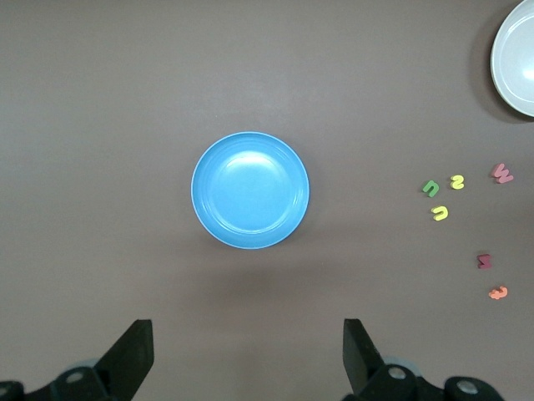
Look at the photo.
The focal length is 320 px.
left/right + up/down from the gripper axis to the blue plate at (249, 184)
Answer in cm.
Go 2.6 centimeters to the left and 6.2 centimeters up.

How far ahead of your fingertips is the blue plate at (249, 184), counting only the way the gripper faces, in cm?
39.9 centimeters more.

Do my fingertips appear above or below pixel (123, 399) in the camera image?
In the camera image, the fingertips are above pixel (123, 399).

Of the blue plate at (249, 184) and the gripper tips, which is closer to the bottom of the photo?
The gripper tips are nearer the bottom of the photo than the blue plate at (249, 184).

